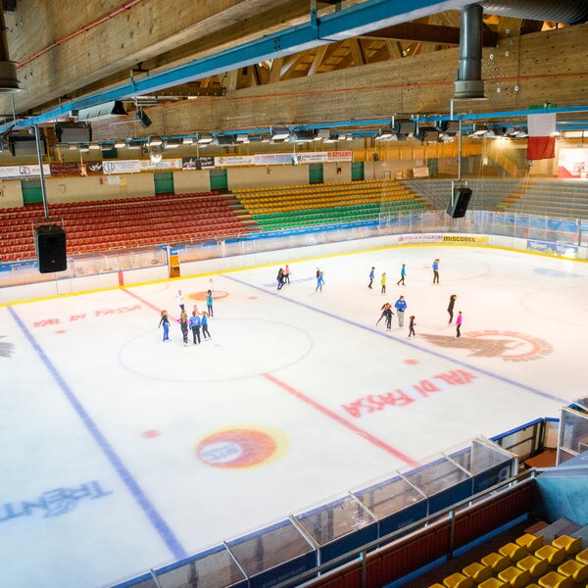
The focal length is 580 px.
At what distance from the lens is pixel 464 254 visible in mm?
28781

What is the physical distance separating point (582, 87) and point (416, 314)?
1145cm

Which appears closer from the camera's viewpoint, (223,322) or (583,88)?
(583,88)

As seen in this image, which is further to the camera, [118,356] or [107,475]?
[118,356]

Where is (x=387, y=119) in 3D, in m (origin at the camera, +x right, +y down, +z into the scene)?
(2.53, -4.73, 15.58)

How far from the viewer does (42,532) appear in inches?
324

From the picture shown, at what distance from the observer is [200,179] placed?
35.2 m

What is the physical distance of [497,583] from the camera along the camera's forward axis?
18.0 ft

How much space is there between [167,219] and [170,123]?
13292mm

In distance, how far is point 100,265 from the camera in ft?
75.8

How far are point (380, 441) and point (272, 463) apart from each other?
207 centimetres

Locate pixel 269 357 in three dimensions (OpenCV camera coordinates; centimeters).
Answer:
(-65, 165, 1509)

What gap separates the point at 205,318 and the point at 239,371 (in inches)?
112

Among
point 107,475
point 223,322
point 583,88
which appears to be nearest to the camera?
point 583,88

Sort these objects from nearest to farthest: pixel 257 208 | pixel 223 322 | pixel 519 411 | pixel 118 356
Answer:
pixel 519 411, pixel 118 356, pixel 223 322, pixel 257 208

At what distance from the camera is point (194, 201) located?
33.2 m

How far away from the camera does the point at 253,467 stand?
386 inches

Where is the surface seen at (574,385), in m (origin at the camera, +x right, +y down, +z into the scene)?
(6.20, 2.02, 12.72)

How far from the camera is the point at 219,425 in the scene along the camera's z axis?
1140cm

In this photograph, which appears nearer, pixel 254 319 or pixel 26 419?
pixel 26 419

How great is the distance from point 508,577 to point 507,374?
837 cm

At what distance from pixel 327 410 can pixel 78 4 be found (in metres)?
8.46

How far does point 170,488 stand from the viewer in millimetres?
9320
